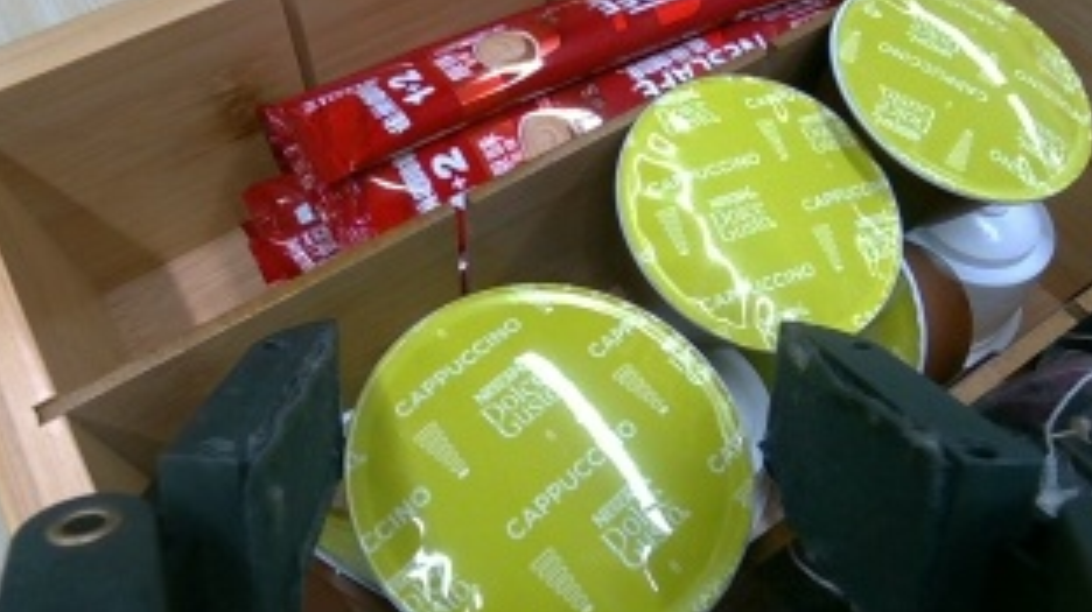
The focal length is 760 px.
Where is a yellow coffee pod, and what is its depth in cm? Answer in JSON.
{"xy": [547, 463], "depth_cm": 9.4}
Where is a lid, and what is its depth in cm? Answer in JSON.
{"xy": [761, 225], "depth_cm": 12.9}
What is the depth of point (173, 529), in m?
0.065
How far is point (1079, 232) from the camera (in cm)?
17.6
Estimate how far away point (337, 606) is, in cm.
10.6
